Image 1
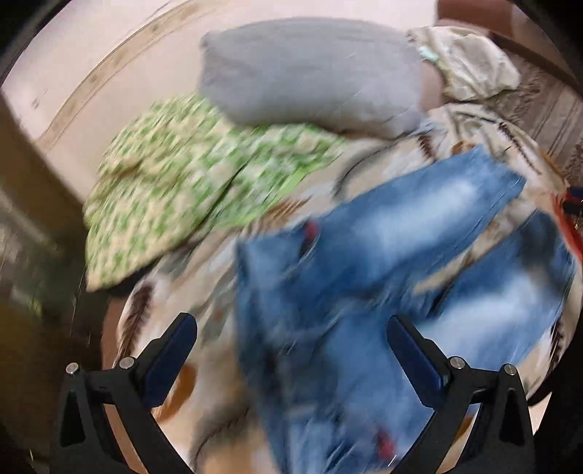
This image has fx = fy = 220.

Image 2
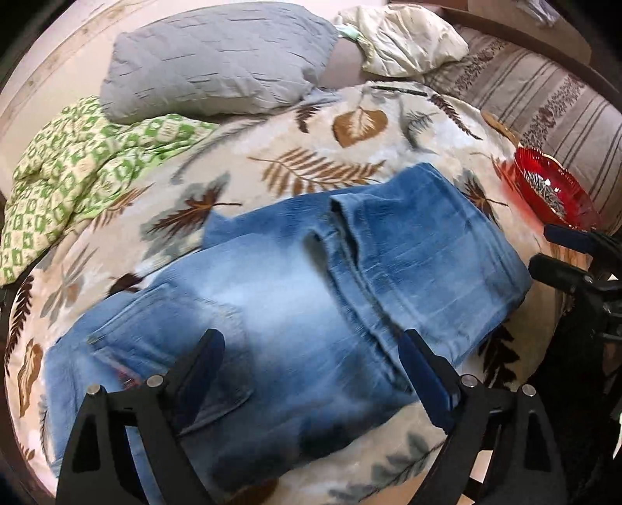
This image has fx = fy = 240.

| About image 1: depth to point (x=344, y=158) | 443 mm |
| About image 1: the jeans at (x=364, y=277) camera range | 264 mm |
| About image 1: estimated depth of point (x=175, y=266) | 381 mm |
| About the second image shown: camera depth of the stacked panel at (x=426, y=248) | 182 mm |
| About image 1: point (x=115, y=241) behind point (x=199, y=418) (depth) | 126 mm |
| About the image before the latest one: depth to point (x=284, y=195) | 421 mm |
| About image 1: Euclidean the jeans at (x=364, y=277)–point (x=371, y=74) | 438 mm |
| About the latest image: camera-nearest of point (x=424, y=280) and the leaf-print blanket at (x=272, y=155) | point (x=424, y=280) |
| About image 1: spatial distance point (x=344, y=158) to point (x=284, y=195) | 160 mm |
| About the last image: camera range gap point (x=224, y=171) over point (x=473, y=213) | 138 mm |
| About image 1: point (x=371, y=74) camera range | 355 mm |
